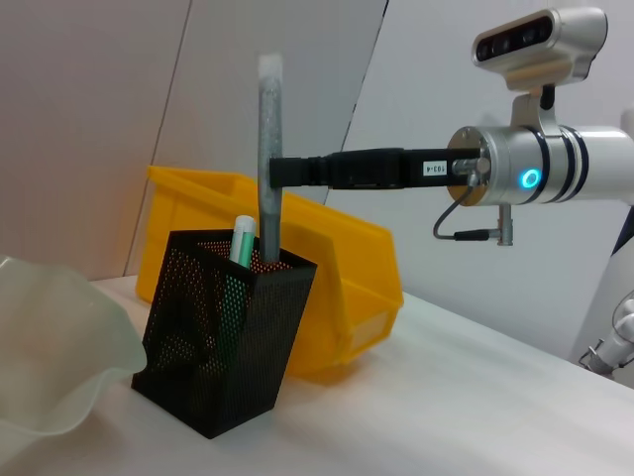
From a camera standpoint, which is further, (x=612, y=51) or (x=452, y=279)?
(x=452, y=279)

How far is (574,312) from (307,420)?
1.749 feet

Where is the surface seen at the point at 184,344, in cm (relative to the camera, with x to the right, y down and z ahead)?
(-7.8, 6.5, 37.5)

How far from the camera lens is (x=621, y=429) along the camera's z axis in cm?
60.2

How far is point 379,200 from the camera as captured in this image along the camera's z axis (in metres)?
0.913

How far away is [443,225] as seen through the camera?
87.8 centimetres

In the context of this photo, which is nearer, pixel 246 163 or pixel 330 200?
pixel 246 163

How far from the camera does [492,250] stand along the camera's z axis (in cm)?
85.3

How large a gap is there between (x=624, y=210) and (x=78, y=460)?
72.0cm

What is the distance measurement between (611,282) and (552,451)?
200.3 centimetres

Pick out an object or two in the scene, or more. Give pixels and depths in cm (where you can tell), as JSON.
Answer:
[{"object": "holder", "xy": [222, 346], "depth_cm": 36.1}, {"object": "tube", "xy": [268, 129]}]

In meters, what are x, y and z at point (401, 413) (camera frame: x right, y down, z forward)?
(0.073, 0.139, 0.488)

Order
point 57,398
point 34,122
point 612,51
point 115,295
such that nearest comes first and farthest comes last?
point 57,398
point 34,122
point 115,295
point 612,51

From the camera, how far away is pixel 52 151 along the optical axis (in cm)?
47.2

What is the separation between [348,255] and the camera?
58.2 centimetres

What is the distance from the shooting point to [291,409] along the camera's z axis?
0.438 metres

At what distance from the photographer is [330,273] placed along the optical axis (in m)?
0.452

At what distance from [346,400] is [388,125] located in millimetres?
518
